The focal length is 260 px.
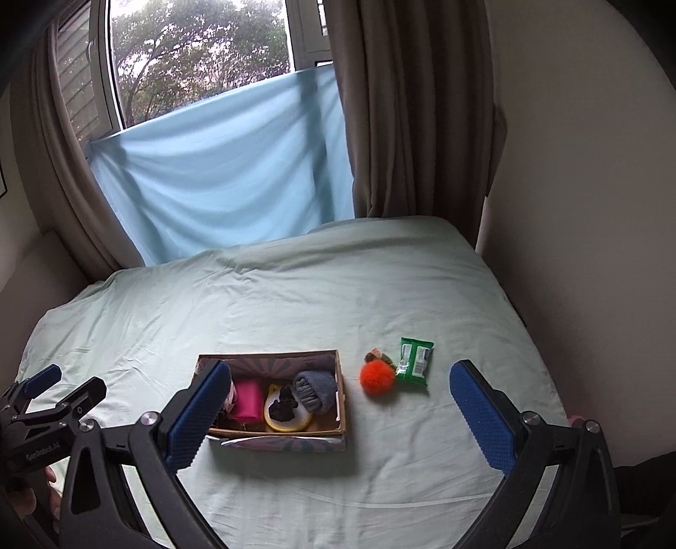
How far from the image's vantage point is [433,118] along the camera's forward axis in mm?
718

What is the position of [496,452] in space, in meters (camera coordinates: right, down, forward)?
(0.055, 0.058, 0.065)

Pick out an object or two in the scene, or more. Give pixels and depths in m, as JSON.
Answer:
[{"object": "cardboard box", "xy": [279, 435], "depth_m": 0.378}, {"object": "orange pompom", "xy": [377, 378], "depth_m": 0.490}, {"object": "magenta pouch", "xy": [247, 399], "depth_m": 0.486}, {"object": "blue sheet", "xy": [220, 178], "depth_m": 0.958}, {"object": "green snack packet", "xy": [415, 361], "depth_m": 0.517}, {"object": "grey knit roll", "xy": [315, 391], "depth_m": 0.461}]

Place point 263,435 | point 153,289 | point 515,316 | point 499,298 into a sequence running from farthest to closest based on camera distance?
point 153,289
point 499,298
point 515,316
point 263,435

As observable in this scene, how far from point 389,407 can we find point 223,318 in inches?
20.47

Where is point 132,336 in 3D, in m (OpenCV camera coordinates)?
(-0.720, 0.168, 0.678)

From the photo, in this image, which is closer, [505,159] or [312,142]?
[505,159]

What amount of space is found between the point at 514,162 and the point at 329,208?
0.806m

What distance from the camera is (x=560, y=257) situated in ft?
1.796

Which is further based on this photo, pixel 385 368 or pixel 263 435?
pixel 385 368

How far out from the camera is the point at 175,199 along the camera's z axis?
0.981m

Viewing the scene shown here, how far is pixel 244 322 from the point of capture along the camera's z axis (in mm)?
689

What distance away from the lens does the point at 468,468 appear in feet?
1.172

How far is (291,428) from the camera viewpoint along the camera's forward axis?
0.458 metres

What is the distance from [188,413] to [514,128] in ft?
3.235

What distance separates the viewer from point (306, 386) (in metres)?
0.472

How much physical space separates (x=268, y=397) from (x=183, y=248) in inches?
40.02

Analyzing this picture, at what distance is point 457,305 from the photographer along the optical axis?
64.1 centimetres
